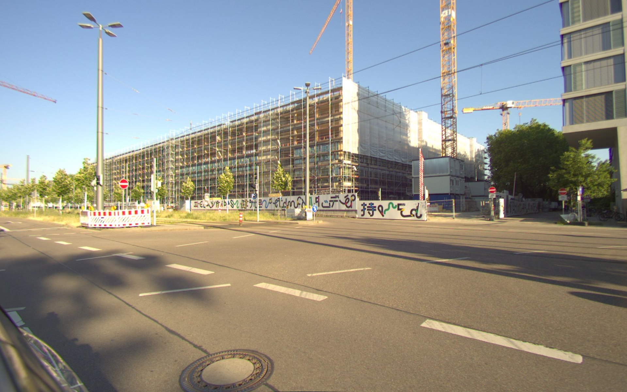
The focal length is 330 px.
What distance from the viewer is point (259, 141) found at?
226 feet

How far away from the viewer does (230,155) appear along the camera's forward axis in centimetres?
7643

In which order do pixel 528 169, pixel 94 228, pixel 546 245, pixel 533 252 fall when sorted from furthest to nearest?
pixel 528 169 → pixel 94 228 → pixel 546 245 → pixel 533 252

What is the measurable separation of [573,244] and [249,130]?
7303cm

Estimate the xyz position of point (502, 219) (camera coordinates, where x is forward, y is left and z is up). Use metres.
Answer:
(34.20, -20.32, -2.45)

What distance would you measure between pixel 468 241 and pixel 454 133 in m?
55.6

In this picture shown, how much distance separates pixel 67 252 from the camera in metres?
10.0

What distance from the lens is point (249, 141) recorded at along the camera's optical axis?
72392mm

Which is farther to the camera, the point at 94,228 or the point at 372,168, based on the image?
the point at 372,168

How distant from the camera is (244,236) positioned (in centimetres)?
1429

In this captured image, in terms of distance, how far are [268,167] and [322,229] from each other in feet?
163

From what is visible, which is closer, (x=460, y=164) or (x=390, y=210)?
(x=390, y=210)

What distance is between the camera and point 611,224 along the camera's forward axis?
26.2m

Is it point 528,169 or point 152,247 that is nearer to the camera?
point 152,247

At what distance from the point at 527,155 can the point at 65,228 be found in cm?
8893

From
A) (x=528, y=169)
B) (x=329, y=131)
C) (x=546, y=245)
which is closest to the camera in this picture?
(x=546, y=245)

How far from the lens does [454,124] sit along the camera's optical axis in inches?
2405

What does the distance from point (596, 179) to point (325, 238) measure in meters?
27.4

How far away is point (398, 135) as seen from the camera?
6631 cm

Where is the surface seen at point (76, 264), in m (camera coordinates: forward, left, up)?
(7.98, 5.69, -1.65)

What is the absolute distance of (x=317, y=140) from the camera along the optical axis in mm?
58571

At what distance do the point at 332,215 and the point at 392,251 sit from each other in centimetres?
3311

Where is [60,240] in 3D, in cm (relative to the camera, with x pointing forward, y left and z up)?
(1396, 1061, -189)
